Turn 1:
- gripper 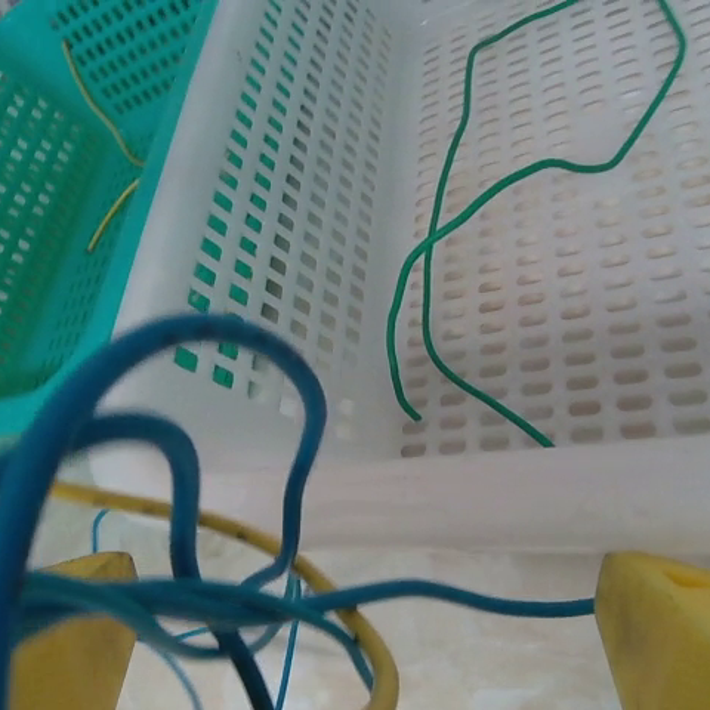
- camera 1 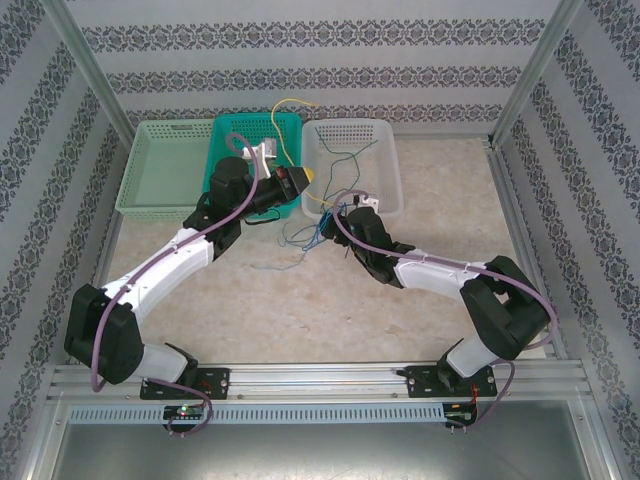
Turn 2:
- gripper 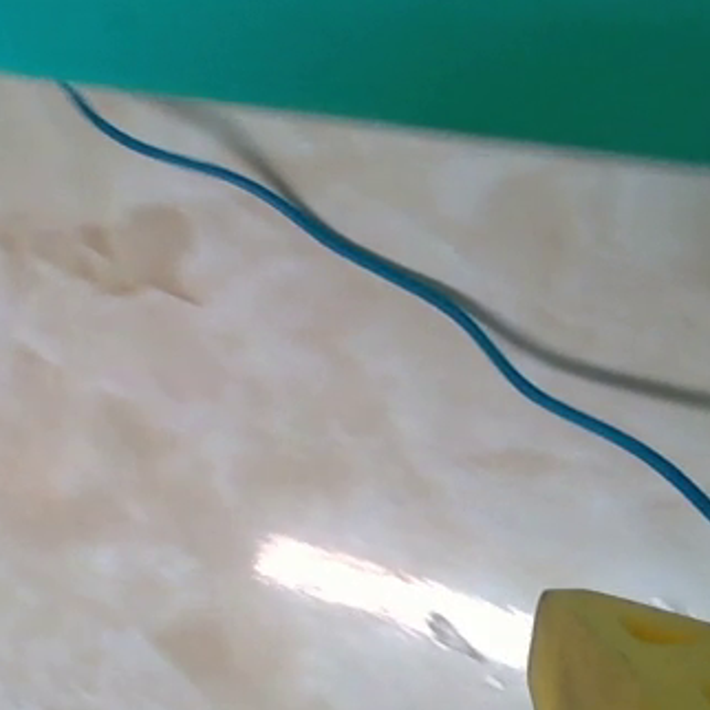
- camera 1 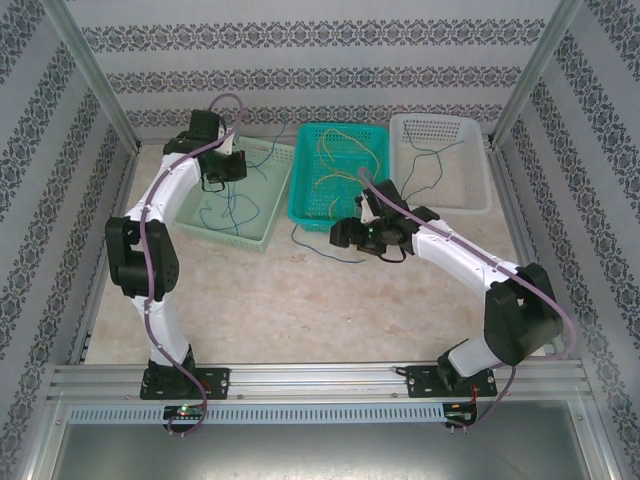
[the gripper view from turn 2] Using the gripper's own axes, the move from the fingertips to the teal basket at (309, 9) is 7 millimeters right, 60 millimeters up and 30 millimeters forward.
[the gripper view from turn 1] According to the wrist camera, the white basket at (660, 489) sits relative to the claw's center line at 19 millimeters up.
